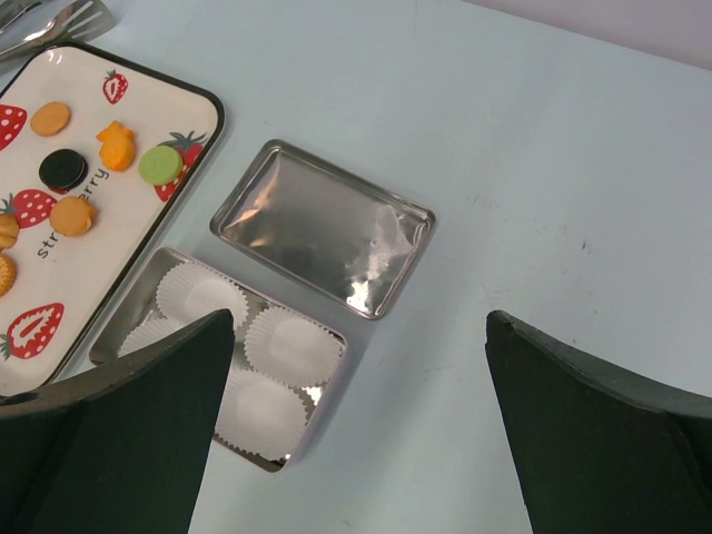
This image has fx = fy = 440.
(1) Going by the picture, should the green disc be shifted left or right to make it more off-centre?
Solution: left
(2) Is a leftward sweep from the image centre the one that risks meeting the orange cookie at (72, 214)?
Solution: yes
